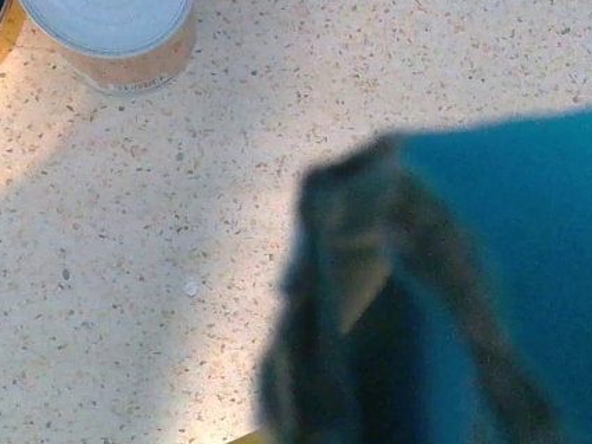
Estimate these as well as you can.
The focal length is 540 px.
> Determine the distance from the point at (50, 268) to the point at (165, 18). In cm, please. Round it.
14 centimeters
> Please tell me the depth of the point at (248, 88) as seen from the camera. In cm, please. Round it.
31 centimeters
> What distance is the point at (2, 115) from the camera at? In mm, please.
282 millimeters
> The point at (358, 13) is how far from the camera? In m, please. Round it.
0.32 meters
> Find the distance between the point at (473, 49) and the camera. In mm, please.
334 millimeters
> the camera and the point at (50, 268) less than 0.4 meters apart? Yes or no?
yes
